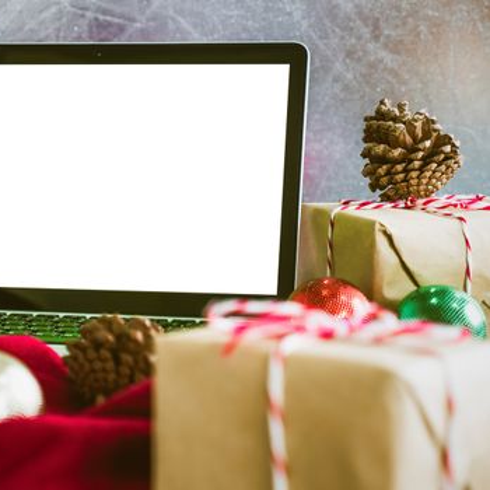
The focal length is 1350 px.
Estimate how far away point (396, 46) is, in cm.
118.8
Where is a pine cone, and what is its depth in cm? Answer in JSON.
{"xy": [408, 153], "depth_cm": 101.6}
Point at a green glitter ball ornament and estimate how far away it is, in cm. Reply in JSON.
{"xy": [444, 308], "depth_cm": 87.6}
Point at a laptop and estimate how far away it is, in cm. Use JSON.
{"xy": [81, 186], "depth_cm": 108.8}
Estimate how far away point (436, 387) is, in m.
0.590
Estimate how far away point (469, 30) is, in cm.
118.3
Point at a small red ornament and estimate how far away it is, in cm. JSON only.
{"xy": [332, 297], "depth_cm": 89.7}
